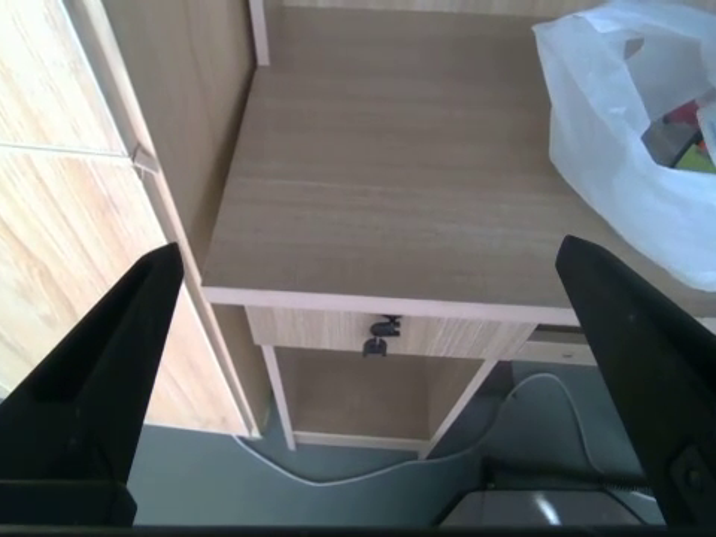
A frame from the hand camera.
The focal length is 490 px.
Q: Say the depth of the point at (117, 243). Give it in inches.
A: In this image, the depth of the point at (117, 243) is roughly 17.2 in.
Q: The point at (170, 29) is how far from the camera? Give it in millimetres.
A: Measured from the camera, the point at (170, 29) is 370 mm away.
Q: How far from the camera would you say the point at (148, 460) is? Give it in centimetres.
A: The point at (148, 460) appears at a camera distance of 97.1 cm.
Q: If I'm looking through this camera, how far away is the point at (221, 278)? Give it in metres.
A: In camera coordinates, the point at (221, 278) has a depth of 0.421 m.
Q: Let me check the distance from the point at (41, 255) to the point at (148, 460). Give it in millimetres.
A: Taking depth into account, the point at (41, 255) and the point at (148, 460) are 659 mm apart.
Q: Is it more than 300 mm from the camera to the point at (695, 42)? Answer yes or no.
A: Yes
